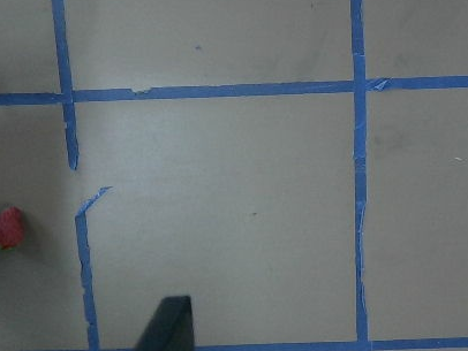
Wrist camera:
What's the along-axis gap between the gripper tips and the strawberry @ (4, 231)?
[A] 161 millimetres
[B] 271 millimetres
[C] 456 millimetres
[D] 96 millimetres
B
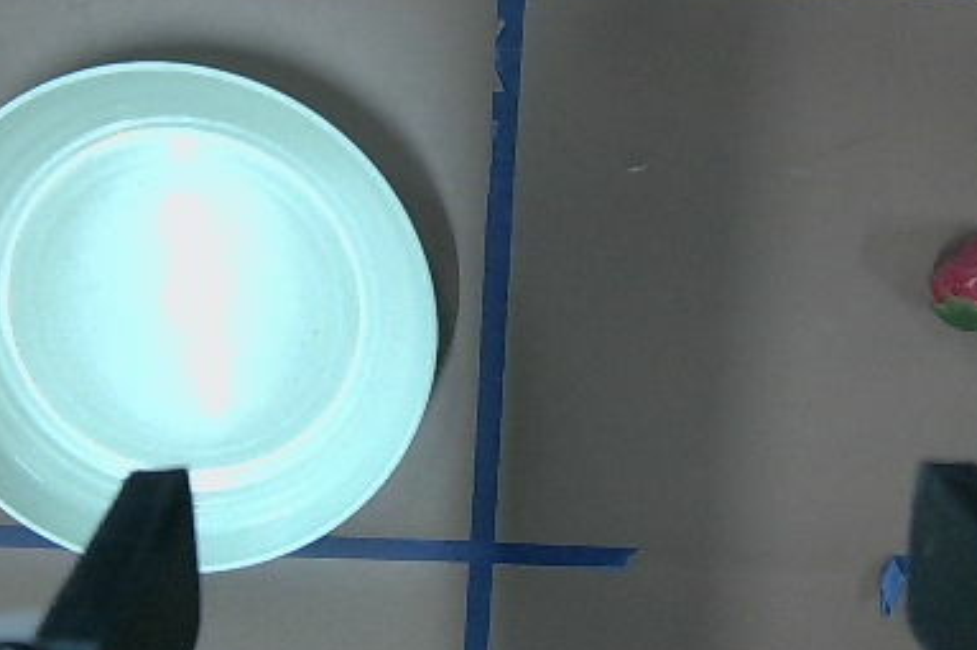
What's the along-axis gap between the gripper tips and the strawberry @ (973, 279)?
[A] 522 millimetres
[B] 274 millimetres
B
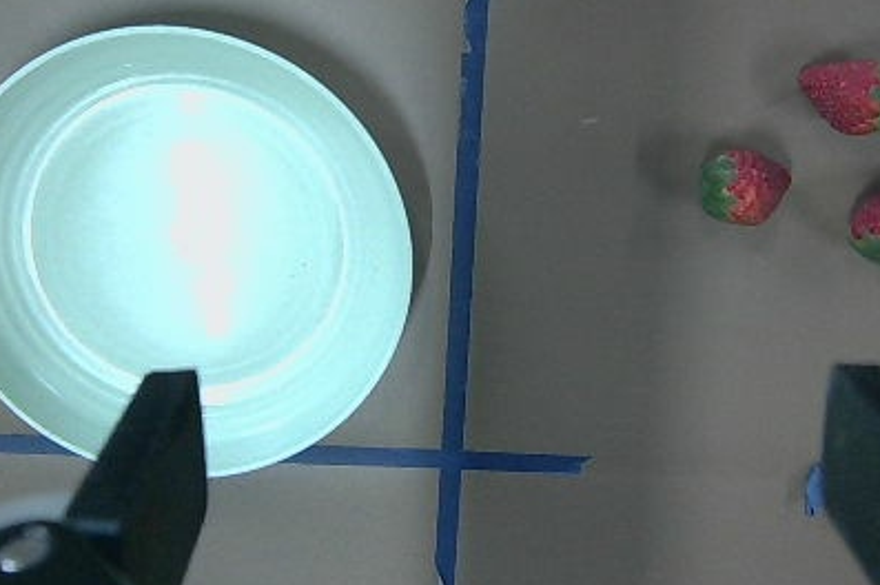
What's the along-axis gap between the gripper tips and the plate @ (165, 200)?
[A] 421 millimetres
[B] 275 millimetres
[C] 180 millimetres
B
